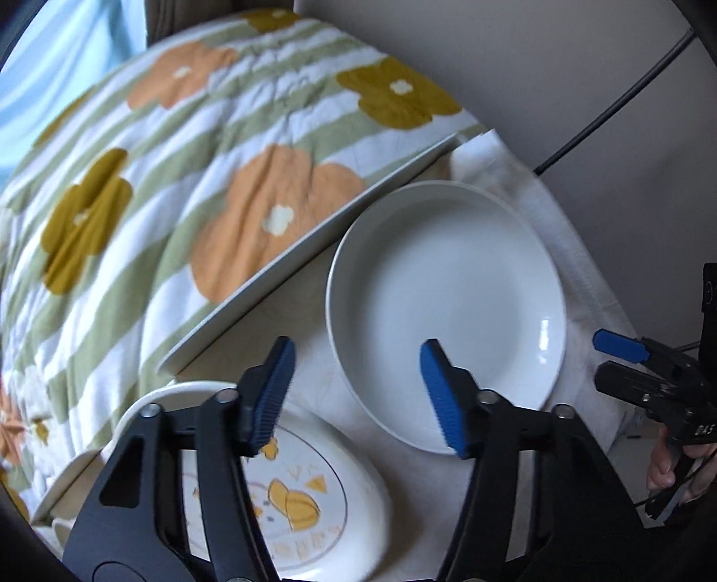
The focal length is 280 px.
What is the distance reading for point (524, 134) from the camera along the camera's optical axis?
0.55 meters

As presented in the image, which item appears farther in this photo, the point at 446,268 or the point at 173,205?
the point at 173,205

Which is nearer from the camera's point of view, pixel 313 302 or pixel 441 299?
pixel 313 302

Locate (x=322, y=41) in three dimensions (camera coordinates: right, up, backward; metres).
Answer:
(-0.096, 0.622, -0.533)

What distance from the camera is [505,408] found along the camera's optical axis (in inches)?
2.58

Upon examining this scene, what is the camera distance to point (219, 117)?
0.40 meters

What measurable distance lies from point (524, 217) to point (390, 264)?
10.5cm

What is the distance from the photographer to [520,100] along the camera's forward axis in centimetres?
49.1

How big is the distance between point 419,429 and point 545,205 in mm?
174

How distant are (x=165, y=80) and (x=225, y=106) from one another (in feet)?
0.78

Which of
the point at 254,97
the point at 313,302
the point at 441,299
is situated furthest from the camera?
the point at 254,97

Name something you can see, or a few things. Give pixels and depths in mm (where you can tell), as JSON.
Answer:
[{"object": "plain white plate", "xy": [448, 309], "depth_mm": 180}, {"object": "black cable", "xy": [609, 114]}, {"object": "flowered quilt", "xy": [188, 188], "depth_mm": 351}]

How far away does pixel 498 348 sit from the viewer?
179mm

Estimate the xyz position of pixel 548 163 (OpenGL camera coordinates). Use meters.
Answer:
(0.409, 0.241, -0.454)

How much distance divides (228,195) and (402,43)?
69.6 centimetres

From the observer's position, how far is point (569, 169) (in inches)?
20.04

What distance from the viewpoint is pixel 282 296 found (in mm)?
157

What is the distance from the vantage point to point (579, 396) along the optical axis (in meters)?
0.18
